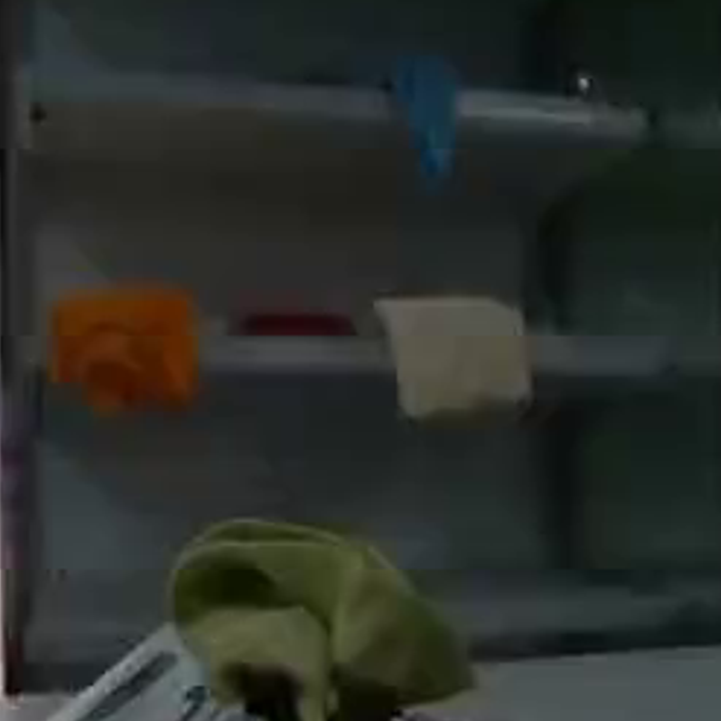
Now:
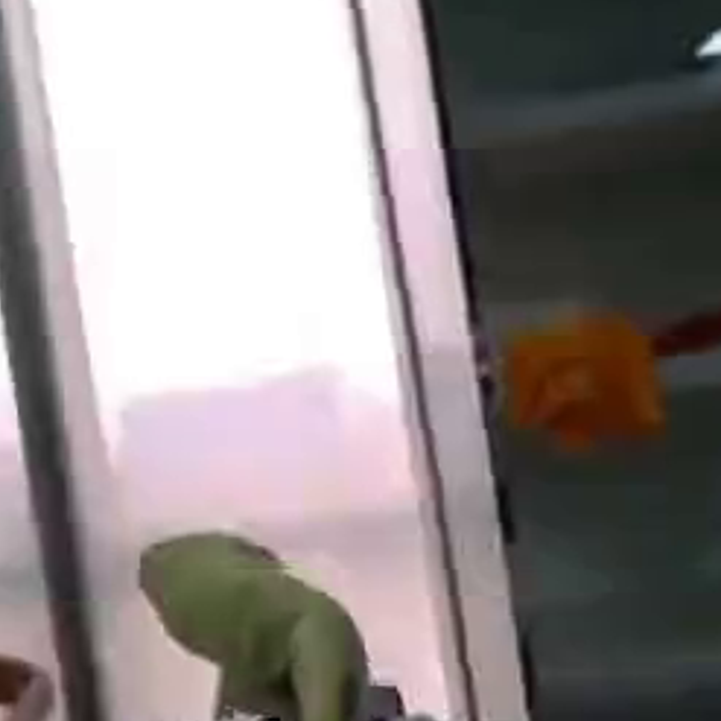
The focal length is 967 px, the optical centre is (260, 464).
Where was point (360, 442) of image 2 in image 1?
out of view
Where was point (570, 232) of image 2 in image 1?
[182, 225]
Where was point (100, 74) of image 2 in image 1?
out of view
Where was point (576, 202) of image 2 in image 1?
[191, 198]
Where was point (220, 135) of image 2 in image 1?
out of view
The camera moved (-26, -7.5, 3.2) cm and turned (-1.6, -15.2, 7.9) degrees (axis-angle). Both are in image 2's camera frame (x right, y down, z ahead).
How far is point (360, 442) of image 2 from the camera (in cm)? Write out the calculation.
Match in image 1: out of view, so can't triangulate
Depth: about 174.6 cm
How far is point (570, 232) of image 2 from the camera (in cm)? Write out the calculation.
Match in image 1: (182, 225)
Lens distortion: small
With the camera's turn undone = (182, 225) rotated by (1.6, 15.2, -7.9) degrees = (405, 189)
Shift in x = 405 - 570 = -165 px
Pixels from centre = 405 - 260 = 145 px
Depth = (focal length * move right - pixels from centre * move ahead) / shift = (967 * (-26) - 145 * 3.2) / (-165) = (-25142 - 464) / (-165) = -25606 / (-165) = 155.2 cm
